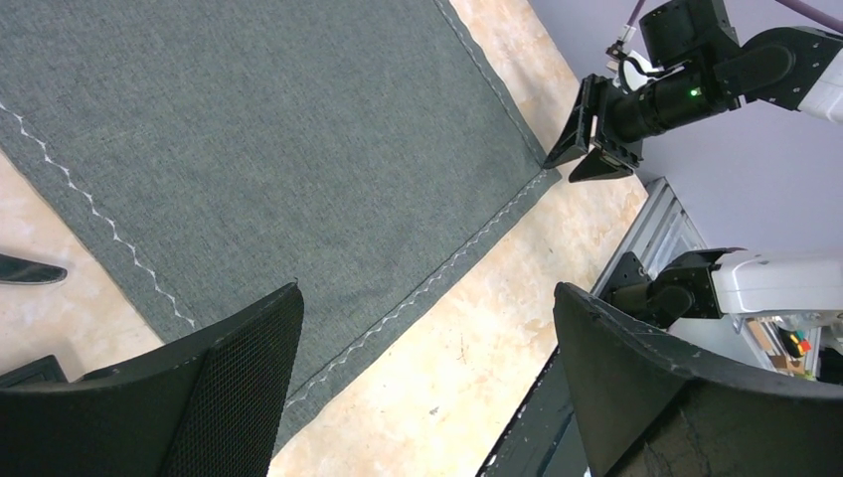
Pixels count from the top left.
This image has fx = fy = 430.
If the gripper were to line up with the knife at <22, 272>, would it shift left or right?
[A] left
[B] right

A

